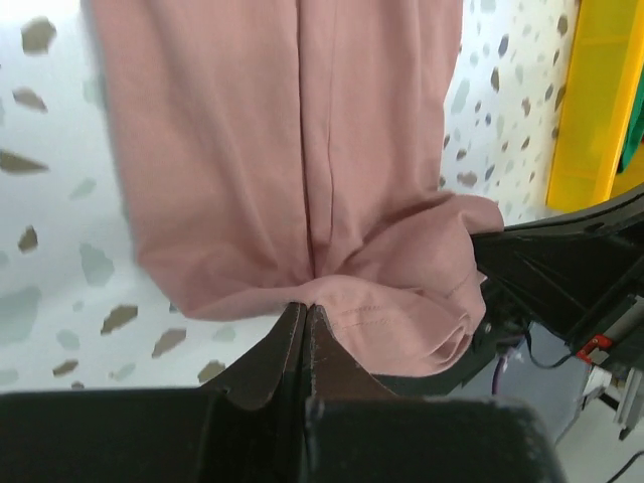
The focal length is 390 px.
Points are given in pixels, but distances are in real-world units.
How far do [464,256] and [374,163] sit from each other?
3.15 inches

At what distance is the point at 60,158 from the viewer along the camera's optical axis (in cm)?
15.6

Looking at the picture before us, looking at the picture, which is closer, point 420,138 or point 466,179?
point 420,138

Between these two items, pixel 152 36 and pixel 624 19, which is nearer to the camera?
pixel 152 36

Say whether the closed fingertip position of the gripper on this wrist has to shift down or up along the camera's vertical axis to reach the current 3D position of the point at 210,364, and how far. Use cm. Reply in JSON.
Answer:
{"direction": "down", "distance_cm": 4.7}

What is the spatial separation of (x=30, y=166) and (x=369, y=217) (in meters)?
0.18

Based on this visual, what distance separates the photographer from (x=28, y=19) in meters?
0.14

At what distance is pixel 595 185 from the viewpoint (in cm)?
39.1

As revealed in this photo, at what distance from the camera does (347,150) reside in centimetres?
23.6

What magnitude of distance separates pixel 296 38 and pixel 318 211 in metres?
0.09

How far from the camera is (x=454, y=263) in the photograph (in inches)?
9.18

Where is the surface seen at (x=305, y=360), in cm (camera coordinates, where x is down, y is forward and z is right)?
(2.6, 9.0, -0.5)

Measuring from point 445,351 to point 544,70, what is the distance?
11.45 inches

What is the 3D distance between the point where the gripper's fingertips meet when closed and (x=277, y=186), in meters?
0.09

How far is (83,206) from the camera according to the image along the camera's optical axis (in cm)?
16.6

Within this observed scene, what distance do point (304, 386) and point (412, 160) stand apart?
214mm

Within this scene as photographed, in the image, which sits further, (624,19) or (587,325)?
(624,19)

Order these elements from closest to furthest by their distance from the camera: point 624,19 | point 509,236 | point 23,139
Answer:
point 23,139 < point 509,236 < point 624,19

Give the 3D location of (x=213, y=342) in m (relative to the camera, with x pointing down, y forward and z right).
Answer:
(0.057, 0.229, -0.067)

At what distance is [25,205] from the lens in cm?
15.4

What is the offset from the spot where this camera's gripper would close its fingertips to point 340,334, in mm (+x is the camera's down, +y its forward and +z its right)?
(17, 33, 14)

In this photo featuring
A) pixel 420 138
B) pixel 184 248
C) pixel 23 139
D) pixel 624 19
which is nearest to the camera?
pixel 23 139

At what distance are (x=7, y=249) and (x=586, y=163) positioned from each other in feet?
1.53

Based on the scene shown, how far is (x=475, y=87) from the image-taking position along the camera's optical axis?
0.30 m

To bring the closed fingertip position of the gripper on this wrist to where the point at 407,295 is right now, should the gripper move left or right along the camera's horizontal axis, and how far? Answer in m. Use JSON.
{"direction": "right", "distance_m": 0.052}

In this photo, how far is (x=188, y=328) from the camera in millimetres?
216

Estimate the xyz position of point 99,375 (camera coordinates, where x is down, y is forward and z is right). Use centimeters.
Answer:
(6.5, 19.3, -11.4)
